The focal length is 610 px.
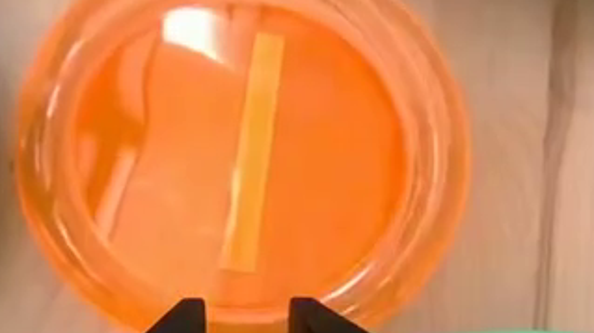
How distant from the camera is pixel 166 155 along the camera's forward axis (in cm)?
21.4

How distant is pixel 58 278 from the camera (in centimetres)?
19.0

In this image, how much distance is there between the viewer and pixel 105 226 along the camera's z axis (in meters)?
0.199

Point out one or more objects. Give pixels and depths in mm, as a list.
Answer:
- orange plate [243,140]: 221 mm

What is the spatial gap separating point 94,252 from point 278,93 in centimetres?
9.0

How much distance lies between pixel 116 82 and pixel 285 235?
0.084 metres

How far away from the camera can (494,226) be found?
225mm

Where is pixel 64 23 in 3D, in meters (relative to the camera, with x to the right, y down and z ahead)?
(-0.089, -0.055, 0.225)

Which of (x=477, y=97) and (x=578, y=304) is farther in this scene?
(x=477, y=97)

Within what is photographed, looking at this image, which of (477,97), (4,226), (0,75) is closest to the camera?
(4,226)

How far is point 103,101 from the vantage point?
0.712 feet

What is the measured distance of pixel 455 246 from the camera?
220 millimetres

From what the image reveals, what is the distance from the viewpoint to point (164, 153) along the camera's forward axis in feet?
0.702

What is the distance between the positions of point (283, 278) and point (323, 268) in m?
0.014

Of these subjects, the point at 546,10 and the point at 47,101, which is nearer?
the point at 47,101

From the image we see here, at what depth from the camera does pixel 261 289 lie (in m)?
0.201

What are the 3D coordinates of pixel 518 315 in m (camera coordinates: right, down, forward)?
(0.074, 0.051, 0.215)

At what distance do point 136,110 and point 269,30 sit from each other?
2.38 inches
